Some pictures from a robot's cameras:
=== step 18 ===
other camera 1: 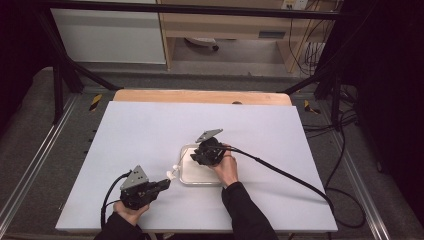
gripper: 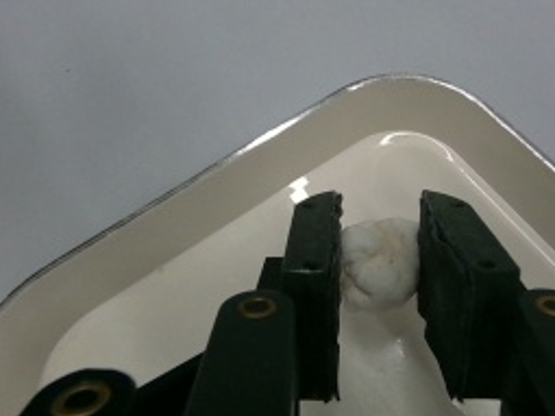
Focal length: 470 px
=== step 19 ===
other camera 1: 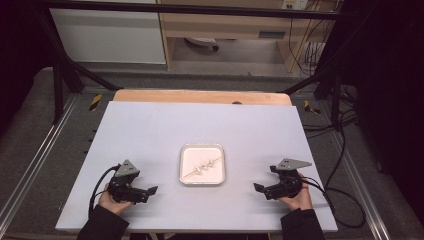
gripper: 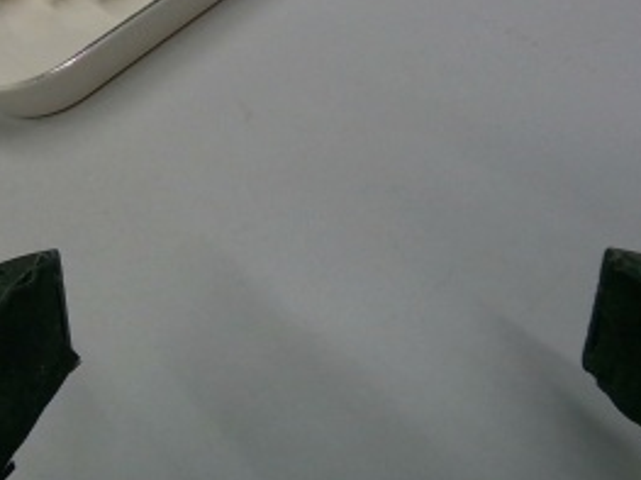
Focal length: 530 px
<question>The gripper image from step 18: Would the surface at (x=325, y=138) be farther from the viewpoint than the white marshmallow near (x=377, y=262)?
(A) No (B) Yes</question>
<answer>(B) Yes</answer>
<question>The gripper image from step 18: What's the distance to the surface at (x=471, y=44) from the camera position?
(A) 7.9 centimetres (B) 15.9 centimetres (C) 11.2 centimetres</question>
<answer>(B) 15.9 centimetres</answer>
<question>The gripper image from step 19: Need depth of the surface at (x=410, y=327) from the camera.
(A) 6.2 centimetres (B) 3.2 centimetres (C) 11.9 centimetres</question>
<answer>(C) 11.9 centimetres</answer>
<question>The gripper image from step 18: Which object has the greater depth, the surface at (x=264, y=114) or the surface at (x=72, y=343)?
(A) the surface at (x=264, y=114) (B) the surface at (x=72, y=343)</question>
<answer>(A) the surface at (x=264, y=114)</answer>
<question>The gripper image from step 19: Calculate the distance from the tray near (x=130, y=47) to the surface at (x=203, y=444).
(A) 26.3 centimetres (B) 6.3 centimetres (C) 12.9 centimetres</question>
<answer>(C) 12.9 centimetres</answer>
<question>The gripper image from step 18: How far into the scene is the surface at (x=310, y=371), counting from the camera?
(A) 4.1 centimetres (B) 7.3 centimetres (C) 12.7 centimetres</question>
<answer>(B) 7.3 centimetres</answer>
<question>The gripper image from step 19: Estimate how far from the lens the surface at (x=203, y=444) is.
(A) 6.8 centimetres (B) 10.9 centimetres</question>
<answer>(B) 10.9 centimetres</answer>
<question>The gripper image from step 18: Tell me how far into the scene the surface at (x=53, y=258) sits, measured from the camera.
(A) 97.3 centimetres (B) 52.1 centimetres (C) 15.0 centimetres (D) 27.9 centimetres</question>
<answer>(C) 15.0 centimetres</answer>
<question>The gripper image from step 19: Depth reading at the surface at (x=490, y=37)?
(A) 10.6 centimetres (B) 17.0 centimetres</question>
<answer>(B) 17.0 centimetres</answer>
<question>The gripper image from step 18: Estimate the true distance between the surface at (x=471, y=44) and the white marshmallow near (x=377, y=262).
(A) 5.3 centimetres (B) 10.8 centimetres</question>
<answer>(B) 10.8 centimetres</answer>
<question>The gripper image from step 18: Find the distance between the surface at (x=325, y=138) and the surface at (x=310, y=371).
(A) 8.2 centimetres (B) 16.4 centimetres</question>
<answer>(A) 8.2 centimetres</answer>
